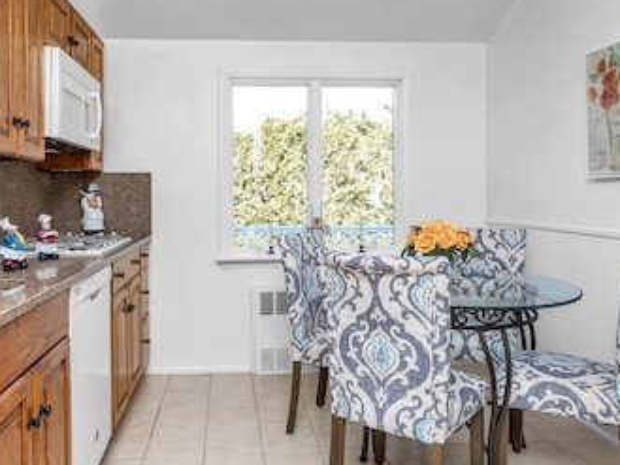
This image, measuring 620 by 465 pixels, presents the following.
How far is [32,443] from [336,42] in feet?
9.84

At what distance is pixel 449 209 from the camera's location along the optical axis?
3835 mm

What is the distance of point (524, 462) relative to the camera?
2.48 m

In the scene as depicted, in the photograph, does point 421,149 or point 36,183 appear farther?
point 421,149

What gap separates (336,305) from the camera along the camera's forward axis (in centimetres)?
191

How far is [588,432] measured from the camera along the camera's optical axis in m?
2.80

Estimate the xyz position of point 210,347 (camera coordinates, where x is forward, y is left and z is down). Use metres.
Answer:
(3.61, 0.67, 0.75)

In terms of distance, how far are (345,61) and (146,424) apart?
254 centimetres

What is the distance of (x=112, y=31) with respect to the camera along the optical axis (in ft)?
10.9

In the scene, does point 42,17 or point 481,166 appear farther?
point 481,166

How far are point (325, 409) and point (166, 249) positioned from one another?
1.43 meters

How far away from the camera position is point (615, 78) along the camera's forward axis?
251cm

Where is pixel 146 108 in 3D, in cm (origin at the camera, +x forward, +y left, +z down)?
(347, 107, -81)

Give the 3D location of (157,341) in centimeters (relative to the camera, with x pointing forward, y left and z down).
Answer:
(356, 101, 71)

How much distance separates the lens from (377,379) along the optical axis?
1.87m

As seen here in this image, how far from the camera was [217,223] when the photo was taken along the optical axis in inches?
141

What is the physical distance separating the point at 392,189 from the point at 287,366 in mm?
1399

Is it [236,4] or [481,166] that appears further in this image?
[481,166]

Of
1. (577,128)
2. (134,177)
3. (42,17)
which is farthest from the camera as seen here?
(134,177)

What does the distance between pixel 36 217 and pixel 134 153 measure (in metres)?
0.76

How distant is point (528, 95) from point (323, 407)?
7.00 feet

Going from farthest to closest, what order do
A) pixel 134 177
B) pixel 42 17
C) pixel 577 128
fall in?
pixel 134 177 > pixel 577 128 > pixel 42 17

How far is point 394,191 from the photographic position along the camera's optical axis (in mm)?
3855
